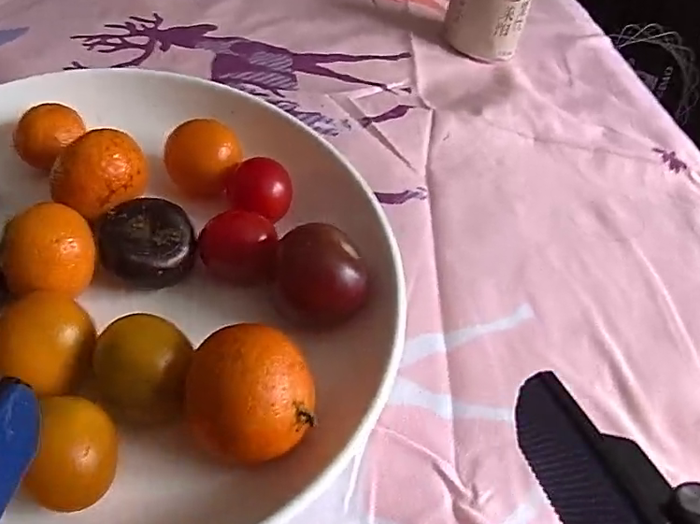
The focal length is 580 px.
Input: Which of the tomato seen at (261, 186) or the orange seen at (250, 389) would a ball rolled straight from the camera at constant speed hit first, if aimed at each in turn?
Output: the orange
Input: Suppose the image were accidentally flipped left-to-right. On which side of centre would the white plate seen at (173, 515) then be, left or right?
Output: right
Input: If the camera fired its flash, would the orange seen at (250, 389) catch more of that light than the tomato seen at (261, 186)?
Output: yes
